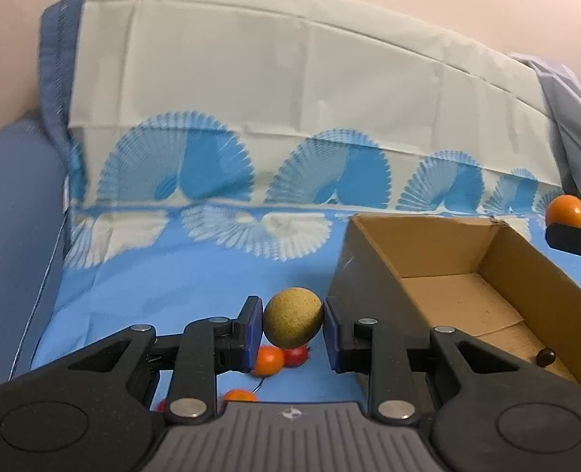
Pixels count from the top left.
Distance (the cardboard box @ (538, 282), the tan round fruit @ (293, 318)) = 461 millimetres
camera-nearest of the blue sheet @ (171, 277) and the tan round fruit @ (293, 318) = the tan round fruit
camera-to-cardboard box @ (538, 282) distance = 423 millimetres
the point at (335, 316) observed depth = 121 millimetres
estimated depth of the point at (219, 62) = 530 millimetres
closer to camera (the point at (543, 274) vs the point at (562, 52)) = the point at (543, 274)
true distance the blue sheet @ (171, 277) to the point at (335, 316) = 382 millimetres
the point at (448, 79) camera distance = 686 millimetres
